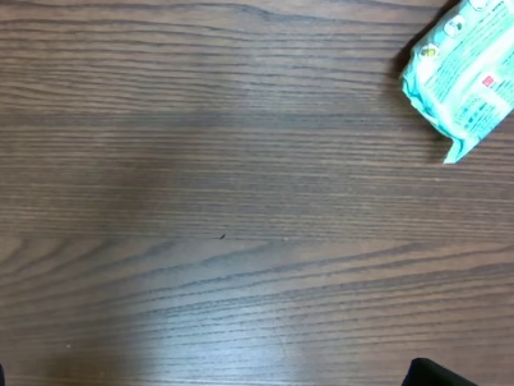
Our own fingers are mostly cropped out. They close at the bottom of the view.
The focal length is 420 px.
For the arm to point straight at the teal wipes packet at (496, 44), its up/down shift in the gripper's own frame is 6.5 cm up.
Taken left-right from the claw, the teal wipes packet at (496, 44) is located 17.5 cm to the right.
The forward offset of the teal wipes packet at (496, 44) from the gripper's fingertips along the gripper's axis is 19.4 cm.
